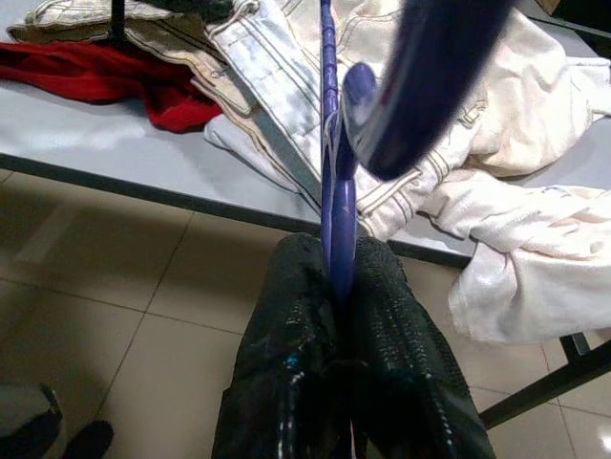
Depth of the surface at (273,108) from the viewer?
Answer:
Approx. 28.2 cm
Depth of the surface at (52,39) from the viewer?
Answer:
Approx. 31.5 cm
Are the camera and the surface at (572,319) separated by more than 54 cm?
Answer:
Nope
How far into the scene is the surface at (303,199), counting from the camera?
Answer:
Approx. 29.0 cm
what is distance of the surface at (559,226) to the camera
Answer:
Approx. 28.4 cm
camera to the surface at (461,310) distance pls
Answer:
Approx. 29.7 cm
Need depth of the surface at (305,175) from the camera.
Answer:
Approx. 28.5 cm
